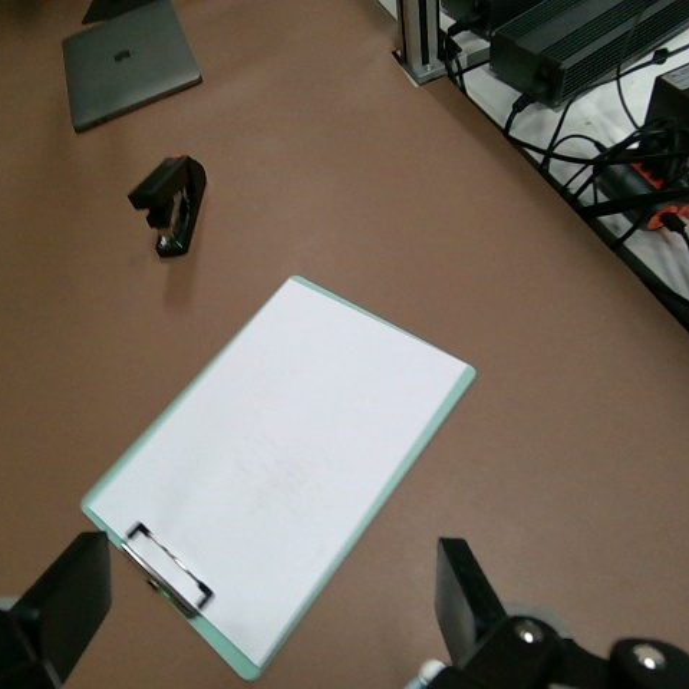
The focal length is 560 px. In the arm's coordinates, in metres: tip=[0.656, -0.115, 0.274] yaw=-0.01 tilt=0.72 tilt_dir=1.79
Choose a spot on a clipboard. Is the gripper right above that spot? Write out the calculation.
Clipboard: pixel (251, 487)
Where the gripper would land: (378, 641)
Error right in the picture ≈ -0.098 m
Error up in the picture ≈ 0.121 m
Picture right, in the arm's axes = (cos(yaw), sin(yaw)) = (cos(-0.01), sin(-0.01)) = (1.000, -0.010)
Picture up, in the arm's axes = (-sin(yaw), cos(yaw)) = (0.010, 1.000)
Move = error right * picture right + error up * picture up = -0.098 * (1.000, -0.010) + 0.121 * (0.010, 1.000) = (-0.097, 0.122) m
Goal = tip + move = (0.656, -0.115) + (-0.097, 0.122) = (0.559, 0.007) m
Length of the move = sqrt((-0.097)^2 + 0.122^2) = 0.156 m
Lined up (within 0.02 m)? 0.156 >= 0.02, so no
